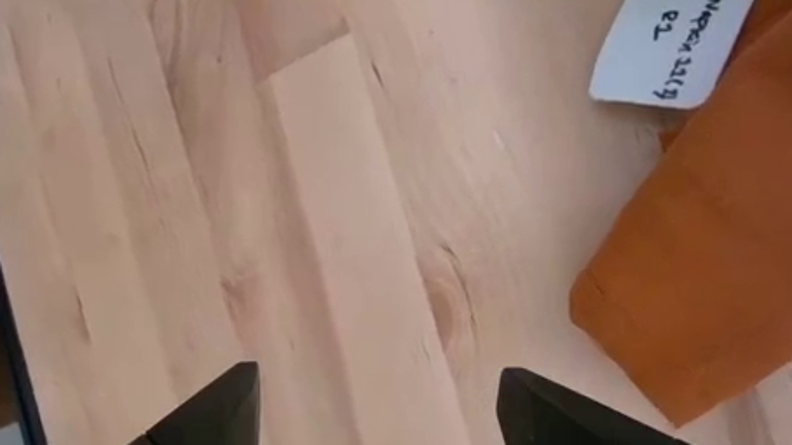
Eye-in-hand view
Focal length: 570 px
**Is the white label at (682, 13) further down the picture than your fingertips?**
No.

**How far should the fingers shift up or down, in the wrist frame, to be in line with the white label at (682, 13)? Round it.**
To line the gripper up with the white label at (682, 13) in its own frame, it must move 3 inches up.

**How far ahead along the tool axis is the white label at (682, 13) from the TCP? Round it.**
In the gripper's forward direction, the gap from the tips to the white label at (682, 13) measures 4 inches.

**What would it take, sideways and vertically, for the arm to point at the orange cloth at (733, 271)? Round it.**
In the wrist camera view, aligning the jaws with the orange cloth at (733, 271) takes a move of 4 inches right and 0 inches up.

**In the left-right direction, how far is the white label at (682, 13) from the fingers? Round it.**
Relative to the jaws, the side-to-side position of the white label at (682, 13) is 4 inches right.

